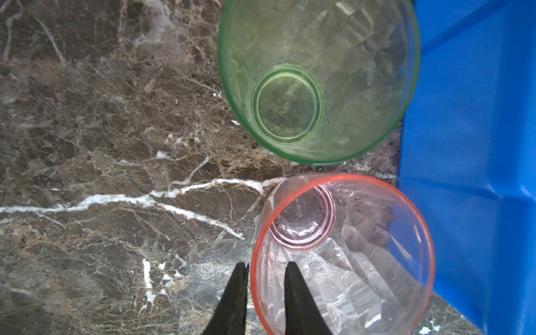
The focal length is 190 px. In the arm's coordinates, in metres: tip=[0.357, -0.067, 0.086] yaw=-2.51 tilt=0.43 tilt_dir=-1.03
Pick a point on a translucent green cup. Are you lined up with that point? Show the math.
Translucent green cup: at (313, 103)
Going straight down, the gripper lands at: (263, 276)
Gap right in the image ≈ 0.048 m
Gap up in the image ≈ 0.101 m
Image right, in the arm's axes = (cos(yaw), sin(yaw)) = (cos(-2.51), sin(-2.51)) = (-0.807, -0.590)
Image up, in the arm's axes = (-sin(yaw), cos(yaw)) = (0.590, -0.807)
Move = gap right * image right + gap up * image up = 0.048 * (-0.807, -0.590) + 0.101 * (0.590, -0.807) = (0.021, -0.110) m
Goal = tip + move = (0.357, -0.067) + (0.021, -0.110) = (0.378, -0.177) m
Distance to move = sqrt(0.021^2 + (-0.110)^2) = 0.112 m
Lined up (within 0.02 m)? 0.112 >= 0.02, so no
